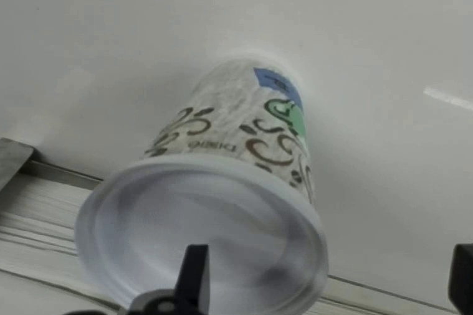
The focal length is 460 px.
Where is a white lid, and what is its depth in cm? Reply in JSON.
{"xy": [219, 223], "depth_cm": 17.7}
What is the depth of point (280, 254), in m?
0.185
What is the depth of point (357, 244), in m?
0.317
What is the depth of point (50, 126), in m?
0.288
